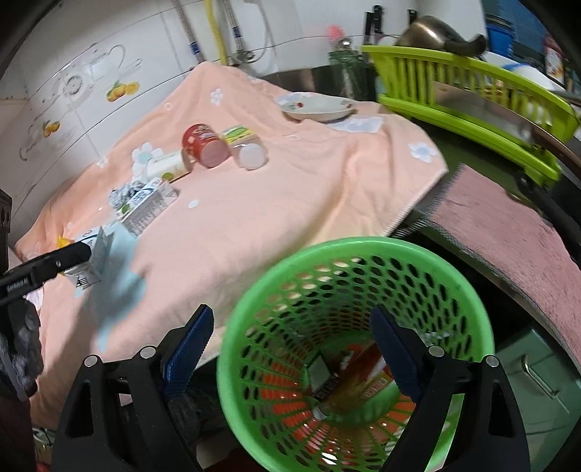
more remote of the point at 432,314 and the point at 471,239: the point at 432,314
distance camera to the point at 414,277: 23.8 centimeters
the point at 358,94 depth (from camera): 52.0 centimeters
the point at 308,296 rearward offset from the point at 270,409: 8.4 centimeters
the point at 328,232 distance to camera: 28.2 centimeters
